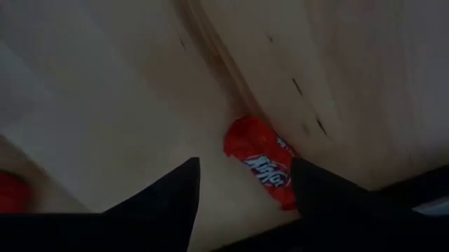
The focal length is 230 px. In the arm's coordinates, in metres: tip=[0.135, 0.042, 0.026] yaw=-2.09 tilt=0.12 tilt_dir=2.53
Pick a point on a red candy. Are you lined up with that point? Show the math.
Red candy: pixel (261, 162)
Going straight down, the gripper lands at: (246, 140)
Offset right in the picture ≈ 0.009 m
Offset up in the picture ≈ -0.014 m
Picture right, in the arm's axes = (cos(yaw), sin(yaw)) = (cos(-2.09), sin(-2.09)) = (-0.496, -0.868)
Picture up, in the arm's axes = (-sin(yaw), cos(yaw)) = (0.868, -0.496)
Move = offset right × picture right + offset up × picture up = 0.009 × (-0.496, -0.868) + (-0.014) × (0.868, -0.496) = (-0.017, -0.001) m
Goal = tip + move = (0.135, 0.042) + (-0.017, -0.001) = (0.118, 0.041) m
Length of the move = √((-0.017)² + (-0.001)²) = 0.017 m
Lined up (within 0.02 m)? 0.017 < 0.02, so yes
